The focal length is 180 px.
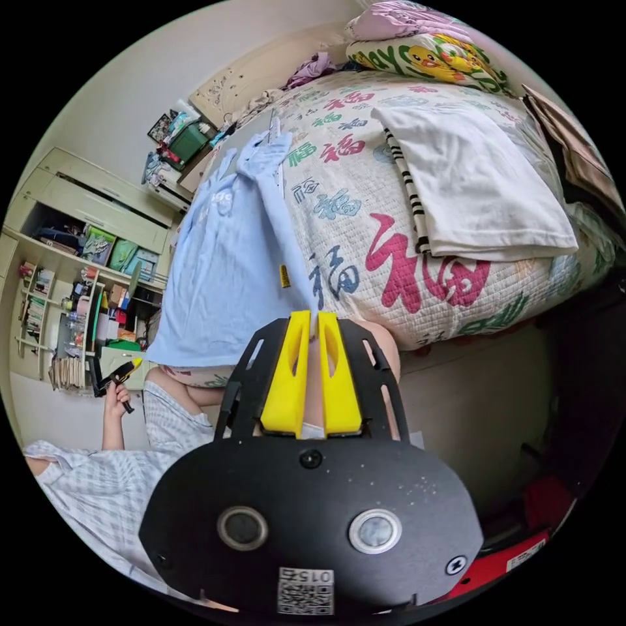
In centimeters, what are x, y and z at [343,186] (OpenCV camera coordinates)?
(5.6, -26.9, 31.9)

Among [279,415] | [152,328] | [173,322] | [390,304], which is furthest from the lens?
[152,328]

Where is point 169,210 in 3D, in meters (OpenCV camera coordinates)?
(-2.216, -1.626, 1.960)

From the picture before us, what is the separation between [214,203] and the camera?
0.538 metres

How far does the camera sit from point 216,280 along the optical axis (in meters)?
0.410

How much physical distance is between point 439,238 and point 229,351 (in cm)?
41.6

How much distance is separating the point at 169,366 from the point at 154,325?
2185mm

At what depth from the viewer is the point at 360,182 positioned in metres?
0.306

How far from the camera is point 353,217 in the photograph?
29.5 cm

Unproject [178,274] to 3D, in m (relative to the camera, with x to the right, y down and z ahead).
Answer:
(-0.495, -0.158, 0.543)

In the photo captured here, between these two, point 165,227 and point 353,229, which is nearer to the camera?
point 353,229

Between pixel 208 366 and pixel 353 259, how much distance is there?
0.403 m

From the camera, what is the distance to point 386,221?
0.888ft

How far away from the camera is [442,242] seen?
201 mm

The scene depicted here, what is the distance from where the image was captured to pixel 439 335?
268 mm

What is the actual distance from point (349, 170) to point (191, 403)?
0.762 meters

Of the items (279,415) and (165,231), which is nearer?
(279,415)

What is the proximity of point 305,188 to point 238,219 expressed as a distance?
0.197 metres

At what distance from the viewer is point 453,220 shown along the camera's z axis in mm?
198

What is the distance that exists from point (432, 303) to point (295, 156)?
1.811ft

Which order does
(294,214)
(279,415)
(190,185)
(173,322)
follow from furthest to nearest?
(190,185), (173,322), (294,214), (279,415)

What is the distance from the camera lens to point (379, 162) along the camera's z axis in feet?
0.963
